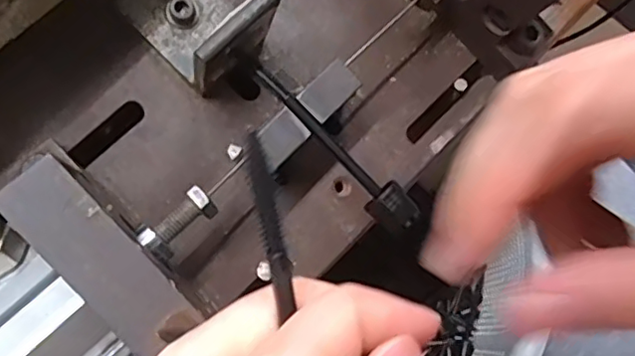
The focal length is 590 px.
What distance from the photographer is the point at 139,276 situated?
160mm

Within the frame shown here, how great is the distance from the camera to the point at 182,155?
0.770 ft

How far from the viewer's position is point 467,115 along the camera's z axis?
26.3 cm

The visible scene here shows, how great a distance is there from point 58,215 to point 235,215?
88mm

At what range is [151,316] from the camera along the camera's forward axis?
0.16m

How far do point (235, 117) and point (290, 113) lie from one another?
3.6 centimetres

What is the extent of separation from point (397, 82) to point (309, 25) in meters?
0.04

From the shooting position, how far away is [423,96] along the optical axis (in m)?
0.26

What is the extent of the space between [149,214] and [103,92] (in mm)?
51

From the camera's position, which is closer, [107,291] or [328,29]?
[107,291]

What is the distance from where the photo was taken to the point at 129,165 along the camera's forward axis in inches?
9.07

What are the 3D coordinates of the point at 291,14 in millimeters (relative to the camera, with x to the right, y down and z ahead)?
(-11, -69, 249)

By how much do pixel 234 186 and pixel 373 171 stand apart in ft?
0.19

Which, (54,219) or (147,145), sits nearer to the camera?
(54,219)

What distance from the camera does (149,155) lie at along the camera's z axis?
0.23 meters

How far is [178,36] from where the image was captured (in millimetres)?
234

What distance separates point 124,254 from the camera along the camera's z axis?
16.0 cm

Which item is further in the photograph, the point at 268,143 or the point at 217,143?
the point at 217,143

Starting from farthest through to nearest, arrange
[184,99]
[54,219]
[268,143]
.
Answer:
[184,99] > [268,143] > [54,219]

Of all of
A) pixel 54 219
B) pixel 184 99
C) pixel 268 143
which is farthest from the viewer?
pixel 184 99

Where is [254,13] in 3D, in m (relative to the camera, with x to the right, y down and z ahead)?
(-0.021, -0.054, 0.195)

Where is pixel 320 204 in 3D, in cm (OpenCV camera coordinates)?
(0.1, 1.1, 24.5)

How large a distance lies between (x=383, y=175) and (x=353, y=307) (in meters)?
0.14
